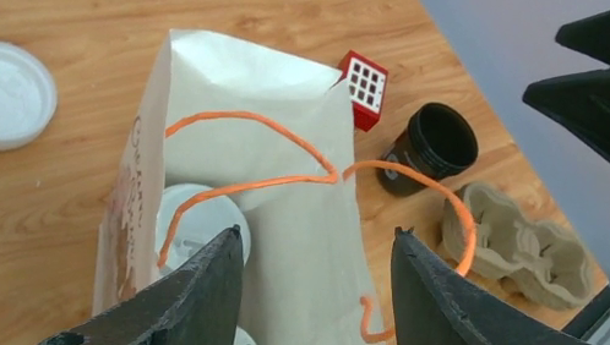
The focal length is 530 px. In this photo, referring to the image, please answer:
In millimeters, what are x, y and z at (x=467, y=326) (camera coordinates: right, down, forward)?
(25, 24, 81)

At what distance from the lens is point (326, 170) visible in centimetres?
32.6

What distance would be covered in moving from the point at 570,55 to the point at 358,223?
672mm

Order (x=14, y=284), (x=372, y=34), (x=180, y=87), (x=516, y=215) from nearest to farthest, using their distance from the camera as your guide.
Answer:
1. (x=180, y=87)
2. (x=14, y=284)
3. (x=516, y=215)
4. (x=372, y=34)

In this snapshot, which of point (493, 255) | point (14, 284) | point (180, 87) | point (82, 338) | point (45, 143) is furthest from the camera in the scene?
point (493, 255)

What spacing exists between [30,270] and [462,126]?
0.479m

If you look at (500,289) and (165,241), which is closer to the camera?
(165,241)

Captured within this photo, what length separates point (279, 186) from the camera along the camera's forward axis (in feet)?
1.313

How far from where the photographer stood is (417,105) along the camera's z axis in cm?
78.4

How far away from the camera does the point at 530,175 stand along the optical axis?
83.3 cm

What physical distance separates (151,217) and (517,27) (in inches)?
30.95

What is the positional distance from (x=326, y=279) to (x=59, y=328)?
0.847 ft

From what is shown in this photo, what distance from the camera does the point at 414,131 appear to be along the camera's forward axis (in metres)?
0.594

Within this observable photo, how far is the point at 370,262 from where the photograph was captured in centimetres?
61.5

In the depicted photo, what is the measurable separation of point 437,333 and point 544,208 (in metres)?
0.801

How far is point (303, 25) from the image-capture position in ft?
2.485

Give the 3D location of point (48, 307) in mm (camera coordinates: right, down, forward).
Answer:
(-214, 113, 447)

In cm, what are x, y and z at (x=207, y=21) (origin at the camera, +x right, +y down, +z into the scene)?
(-12.3, -19.2, 67.7)

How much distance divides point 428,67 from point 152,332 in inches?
32.21

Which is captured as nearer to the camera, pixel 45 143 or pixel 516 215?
pixel 45 143

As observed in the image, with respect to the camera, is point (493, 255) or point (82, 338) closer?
point (82, 338)

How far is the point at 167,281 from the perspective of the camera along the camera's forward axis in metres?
0.101

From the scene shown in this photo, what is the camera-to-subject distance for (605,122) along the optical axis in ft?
0.941
